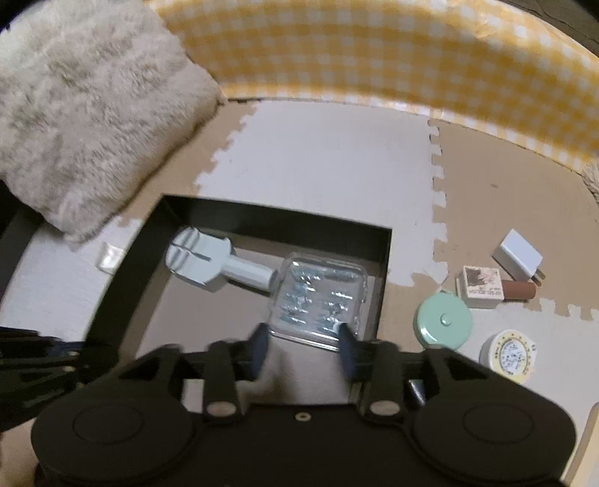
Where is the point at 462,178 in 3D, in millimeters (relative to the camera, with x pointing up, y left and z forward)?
(100, -192, 293)

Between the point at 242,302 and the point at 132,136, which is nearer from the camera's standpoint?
the point at 242,302

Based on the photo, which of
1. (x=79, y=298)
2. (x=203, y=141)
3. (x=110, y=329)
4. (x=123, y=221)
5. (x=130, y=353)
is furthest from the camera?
(x=203, y=141)

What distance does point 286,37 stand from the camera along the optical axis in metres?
0.306

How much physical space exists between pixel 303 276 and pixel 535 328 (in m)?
0.231

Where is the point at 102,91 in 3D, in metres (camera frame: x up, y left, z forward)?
(0.204, 0.248, 0.224)

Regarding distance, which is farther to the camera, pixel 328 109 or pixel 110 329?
pixel 328 109

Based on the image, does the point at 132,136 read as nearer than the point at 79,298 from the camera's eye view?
No

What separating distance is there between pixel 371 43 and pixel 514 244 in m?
0.305

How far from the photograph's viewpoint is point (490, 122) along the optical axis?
33.2cm

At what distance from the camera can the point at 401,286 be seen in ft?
0.759

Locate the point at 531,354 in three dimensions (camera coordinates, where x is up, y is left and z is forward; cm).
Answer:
(-8.0, -19.1, 16.7)

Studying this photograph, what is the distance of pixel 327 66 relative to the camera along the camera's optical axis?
1.134 feet

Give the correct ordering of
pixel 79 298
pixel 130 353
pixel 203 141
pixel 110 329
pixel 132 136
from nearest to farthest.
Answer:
pixel 110 329
pixel 130 353
pixel 79 298
pixel 132 136
pixel 203 141

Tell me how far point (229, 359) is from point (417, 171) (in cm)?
30.4

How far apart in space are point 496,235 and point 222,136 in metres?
0.386

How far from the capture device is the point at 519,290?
0.197m

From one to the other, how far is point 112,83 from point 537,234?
548 millimetres

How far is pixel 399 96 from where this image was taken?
0.361 meters

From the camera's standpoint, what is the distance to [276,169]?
32.0cm

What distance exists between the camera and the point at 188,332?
22.2 cm

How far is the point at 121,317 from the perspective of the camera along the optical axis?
192 millimetres

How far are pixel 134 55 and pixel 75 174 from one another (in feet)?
0.578
